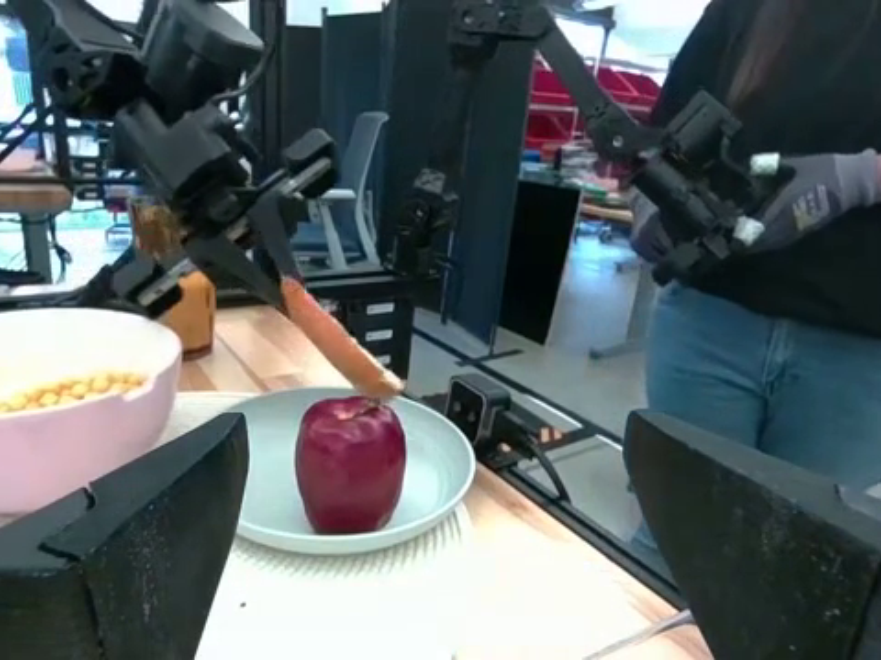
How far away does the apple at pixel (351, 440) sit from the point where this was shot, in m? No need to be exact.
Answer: 0.33
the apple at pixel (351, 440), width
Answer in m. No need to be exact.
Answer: 0.06
